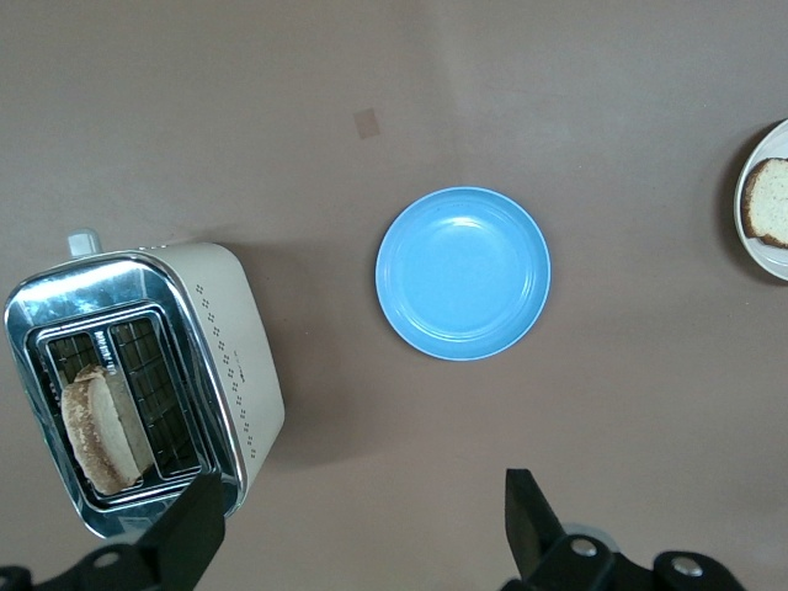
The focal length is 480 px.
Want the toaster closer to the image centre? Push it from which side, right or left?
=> left
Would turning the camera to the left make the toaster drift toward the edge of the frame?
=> no
